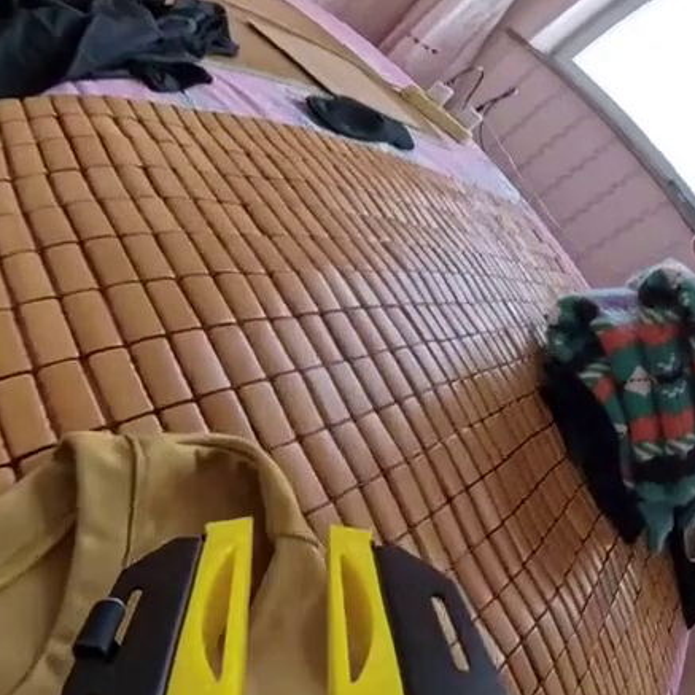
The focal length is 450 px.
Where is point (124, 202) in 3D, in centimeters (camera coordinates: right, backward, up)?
(-15.8, -31.6, 11.9)

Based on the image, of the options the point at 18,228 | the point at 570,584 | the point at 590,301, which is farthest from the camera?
the point at 590,301

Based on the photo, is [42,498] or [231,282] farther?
[231,282]

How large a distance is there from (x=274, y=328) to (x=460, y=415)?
18.5 centimetres

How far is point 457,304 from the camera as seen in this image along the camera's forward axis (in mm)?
533

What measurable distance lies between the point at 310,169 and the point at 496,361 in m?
0.302

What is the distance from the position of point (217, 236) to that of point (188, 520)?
233 millimetres

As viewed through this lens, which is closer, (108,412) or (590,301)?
(108,412)

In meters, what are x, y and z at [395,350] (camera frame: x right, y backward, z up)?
(0.041, -0.393, -0.002)

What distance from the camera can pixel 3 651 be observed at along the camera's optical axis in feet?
0.377

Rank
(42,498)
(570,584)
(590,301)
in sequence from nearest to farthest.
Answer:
(42,498) < (570,584) < (590,301)

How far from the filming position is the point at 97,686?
54mm

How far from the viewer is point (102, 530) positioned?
0.550 ft

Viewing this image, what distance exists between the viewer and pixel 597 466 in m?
0.505

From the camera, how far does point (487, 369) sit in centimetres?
48.7

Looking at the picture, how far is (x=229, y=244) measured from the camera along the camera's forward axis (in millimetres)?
351

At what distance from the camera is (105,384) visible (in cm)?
21.9

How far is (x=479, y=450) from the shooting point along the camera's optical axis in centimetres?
38.7

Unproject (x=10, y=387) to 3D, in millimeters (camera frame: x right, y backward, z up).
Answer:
(-165, -187, -6)

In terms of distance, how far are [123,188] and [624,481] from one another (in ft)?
1.968

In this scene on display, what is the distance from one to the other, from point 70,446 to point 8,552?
0.184 feet

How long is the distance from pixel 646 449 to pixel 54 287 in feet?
1.915
